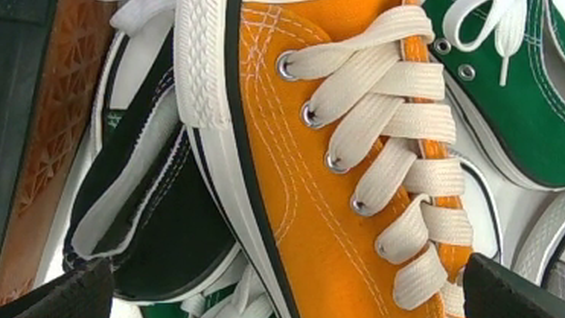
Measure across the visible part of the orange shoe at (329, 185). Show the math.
Physical span ≈ 7.8 cm
Opposite edges: (223, 210), (453, 158)
Span in the image = √((453 - 223)² + (210 - 158)²) = 236 px
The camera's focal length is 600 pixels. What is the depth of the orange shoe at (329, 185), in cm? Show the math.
Depth = focal length × physical span / span in the image = 600 × 7.8 / 236 = 19.8 cm
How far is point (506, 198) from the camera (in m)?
0.34
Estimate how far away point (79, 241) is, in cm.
17.7
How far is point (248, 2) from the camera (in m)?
0.17
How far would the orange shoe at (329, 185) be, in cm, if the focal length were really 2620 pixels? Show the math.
Depth = focal length × physical span / span in the image = 2620 × 7.8 / 236 = 86.6 cm
